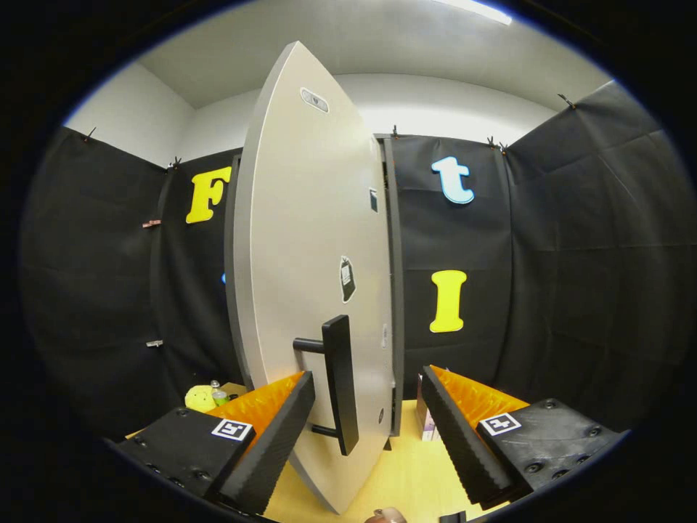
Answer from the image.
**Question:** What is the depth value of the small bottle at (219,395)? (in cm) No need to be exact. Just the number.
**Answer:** 57

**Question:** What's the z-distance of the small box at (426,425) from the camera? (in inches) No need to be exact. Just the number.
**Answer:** 19

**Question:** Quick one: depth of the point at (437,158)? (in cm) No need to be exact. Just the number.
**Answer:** 95

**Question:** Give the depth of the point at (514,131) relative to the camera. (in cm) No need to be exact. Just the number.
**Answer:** 94

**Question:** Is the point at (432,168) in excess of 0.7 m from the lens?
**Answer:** Yes

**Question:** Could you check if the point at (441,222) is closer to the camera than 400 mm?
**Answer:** No

